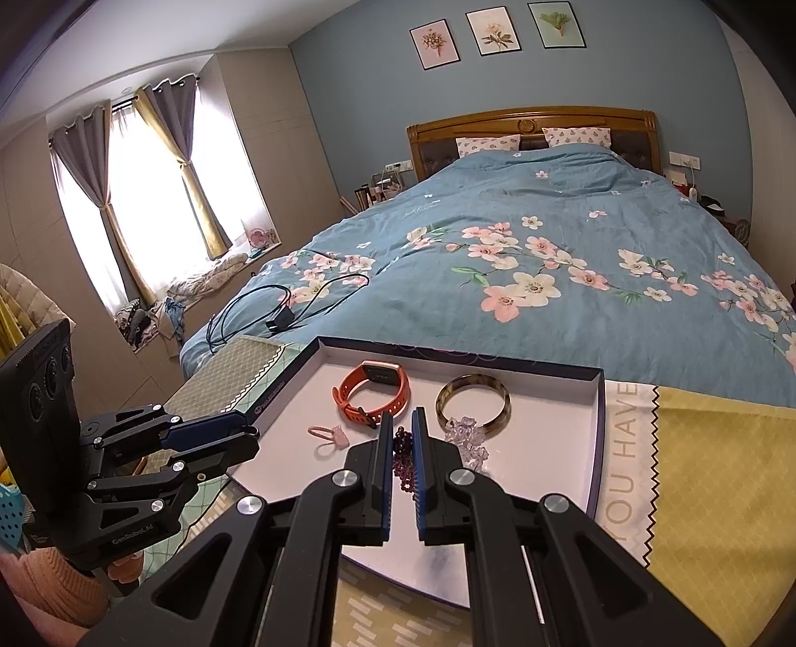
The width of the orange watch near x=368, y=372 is sixty-six millimetres.
